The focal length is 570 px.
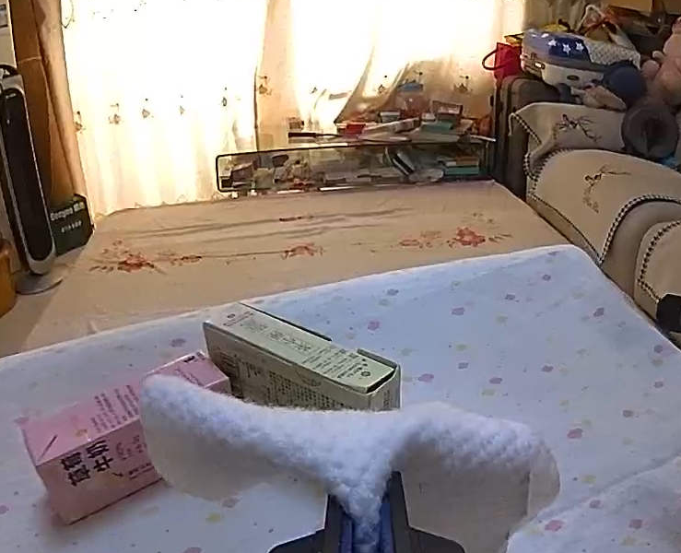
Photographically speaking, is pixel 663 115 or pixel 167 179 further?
pixel 167 179

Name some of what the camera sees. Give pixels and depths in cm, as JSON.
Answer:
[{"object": "white tissue", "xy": [343, 439], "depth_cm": 12.5}, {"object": "shared table", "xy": [592, 341], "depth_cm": 41.1}, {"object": "pink carton", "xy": [88, 443], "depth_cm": 27.0}]

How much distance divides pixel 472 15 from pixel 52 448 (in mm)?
2846

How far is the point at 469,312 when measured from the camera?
1.435ft

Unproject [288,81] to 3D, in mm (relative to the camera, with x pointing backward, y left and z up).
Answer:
(-2710, 257, 977)

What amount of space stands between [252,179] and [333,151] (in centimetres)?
38.5

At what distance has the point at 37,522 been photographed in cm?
27.2

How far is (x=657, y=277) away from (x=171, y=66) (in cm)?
227.0

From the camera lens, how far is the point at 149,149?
266.7 centimetres

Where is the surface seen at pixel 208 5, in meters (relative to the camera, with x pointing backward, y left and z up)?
(-2.447, 0.624, 1.308)

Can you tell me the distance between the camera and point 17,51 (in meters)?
2.167

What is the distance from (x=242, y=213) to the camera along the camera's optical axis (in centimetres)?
230.4

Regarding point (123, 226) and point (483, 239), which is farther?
point (123, 226)

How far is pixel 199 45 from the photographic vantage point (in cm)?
251.9

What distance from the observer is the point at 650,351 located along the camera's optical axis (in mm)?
395

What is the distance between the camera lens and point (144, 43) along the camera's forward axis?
8.085 ft

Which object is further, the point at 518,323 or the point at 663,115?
the point at 663,115

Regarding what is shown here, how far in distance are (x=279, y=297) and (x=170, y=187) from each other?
249.1cm
